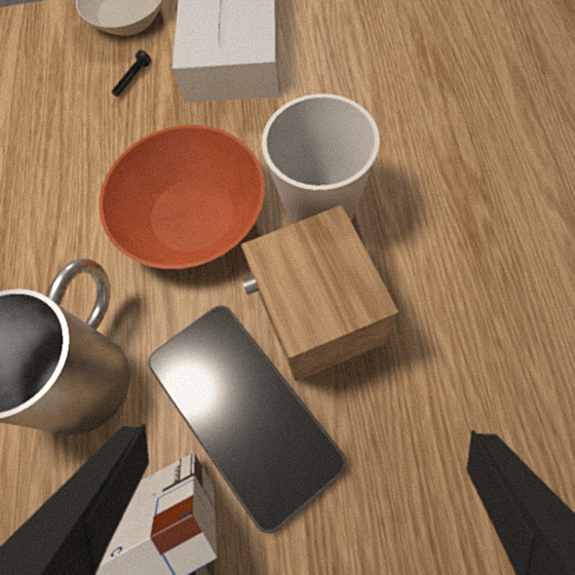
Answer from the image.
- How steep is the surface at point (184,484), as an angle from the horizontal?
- 59°.
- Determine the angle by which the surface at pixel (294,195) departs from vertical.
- 7°.
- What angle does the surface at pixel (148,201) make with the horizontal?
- 37°.
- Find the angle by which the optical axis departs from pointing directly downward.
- 22°.
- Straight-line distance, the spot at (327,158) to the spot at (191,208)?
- 12 cm.
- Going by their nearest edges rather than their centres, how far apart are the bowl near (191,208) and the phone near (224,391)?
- 3 cm.
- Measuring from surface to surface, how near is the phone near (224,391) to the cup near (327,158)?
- 8 cm.
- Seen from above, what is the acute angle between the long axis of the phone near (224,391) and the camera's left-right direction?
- 52°.
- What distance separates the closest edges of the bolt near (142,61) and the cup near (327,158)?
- 20 cm.
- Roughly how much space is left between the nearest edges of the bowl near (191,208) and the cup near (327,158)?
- 1 cm.
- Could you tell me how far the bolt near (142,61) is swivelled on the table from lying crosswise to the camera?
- 62°.
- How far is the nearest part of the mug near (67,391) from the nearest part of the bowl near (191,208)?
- 2 cm.
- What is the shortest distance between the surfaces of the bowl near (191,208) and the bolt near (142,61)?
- 9 cm.
